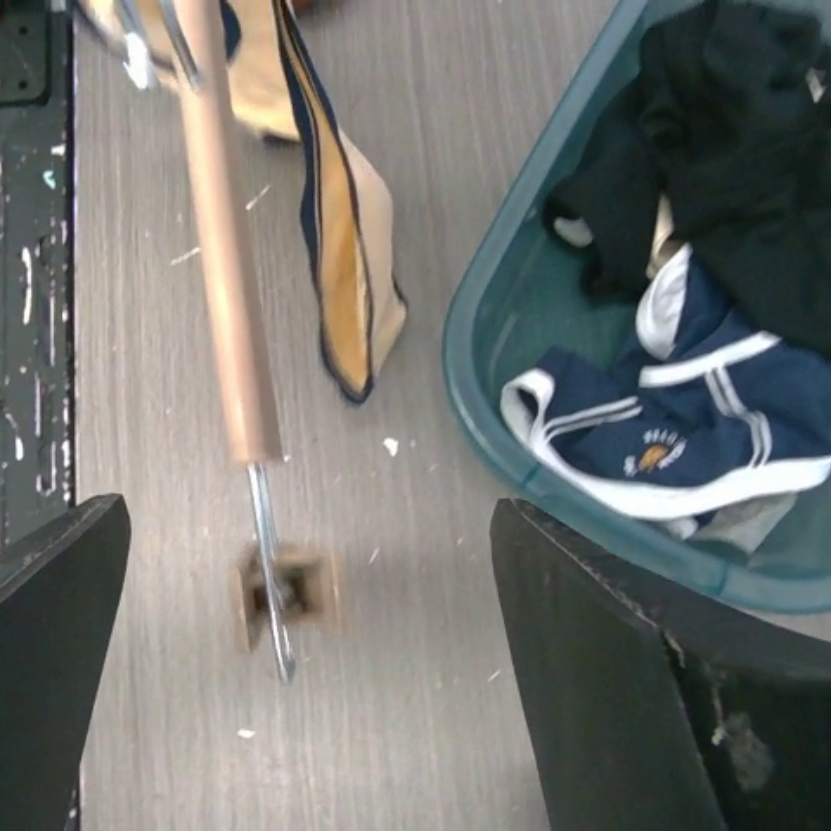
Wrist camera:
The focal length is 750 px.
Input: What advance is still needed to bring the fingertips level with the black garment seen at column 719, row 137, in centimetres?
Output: 26.4 cm
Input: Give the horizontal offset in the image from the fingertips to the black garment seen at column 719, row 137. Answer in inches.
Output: Right: 8.0 in
